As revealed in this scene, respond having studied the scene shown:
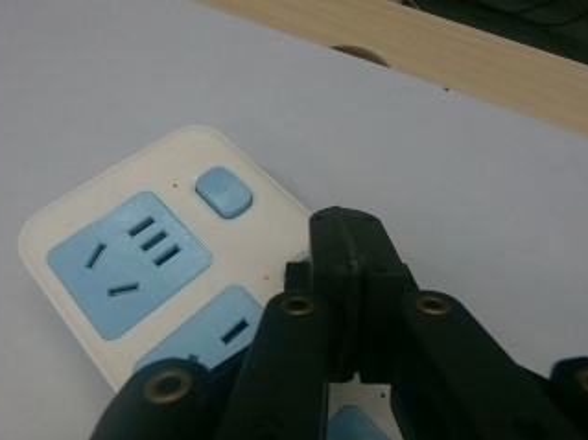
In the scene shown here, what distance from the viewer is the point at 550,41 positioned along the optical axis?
3.880 ft

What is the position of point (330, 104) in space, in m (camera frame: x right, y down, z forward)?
(0.018, -0.055, 0.191)

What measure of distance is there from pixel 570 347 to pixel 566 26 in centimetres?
148.3

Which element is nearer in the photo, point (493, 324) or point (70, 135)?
point (493, 324)

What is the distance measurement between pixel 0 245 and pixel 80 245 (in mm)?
55

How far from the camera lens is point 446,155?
6.97 inches

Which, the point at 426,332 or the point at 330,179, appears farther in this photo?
the point at 330,179

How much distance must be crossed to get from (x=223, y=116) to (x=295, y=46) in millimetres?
63

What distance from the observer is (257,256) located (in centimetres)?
11.4

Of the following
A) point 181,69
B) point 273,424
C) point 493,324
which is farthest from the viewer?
point 181,69

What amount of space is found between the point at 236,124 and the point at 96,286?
0.327 ft

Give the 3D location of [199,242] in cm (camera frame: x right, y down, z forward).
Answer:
(-2.7, 0.6, 11.5)

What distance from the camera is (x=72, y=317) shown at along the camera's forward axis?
103 mm

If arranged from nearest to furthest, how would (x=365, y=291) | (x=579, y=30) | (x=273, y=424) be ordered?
(x=273, y=424)
(x=365, y=291)
(x=579, y=30)

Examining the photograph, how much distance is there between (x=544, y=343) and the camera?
0.13m

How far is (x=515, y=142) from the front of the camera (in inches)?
7.20

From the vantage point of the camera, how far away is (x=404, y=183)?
0.17 m

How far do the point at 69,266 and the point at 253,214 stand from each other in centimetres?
5.2

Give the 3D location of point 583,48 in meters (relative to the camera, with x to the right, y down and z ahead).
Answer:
(0.866, -0.513, 1.166)

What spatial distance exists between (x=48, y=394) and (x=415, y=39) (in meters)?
0.26

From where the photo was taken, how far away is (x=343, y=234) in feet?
0.30

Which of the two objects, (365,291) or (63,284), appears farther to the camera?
(63,284)

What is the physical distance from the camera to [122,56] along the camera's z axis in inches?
7.93
